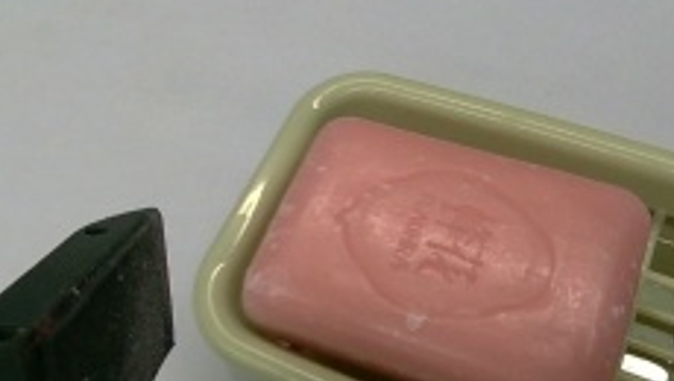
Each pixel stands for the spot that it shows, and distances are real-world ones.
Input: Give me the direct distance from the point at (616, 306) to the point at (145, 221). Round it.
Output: 9 cm.
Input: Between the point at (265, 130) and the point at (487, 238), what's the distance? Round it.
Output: 10 cm.
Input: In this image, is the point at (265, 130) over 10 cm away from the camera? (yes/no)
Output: Yes.
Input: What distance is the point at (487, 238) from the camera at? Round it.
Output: 13 cm.
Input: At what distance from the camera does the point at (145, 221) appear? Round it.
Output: 9 cm.
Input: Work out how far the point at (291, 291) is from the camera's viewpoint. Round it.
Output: 13 cm.
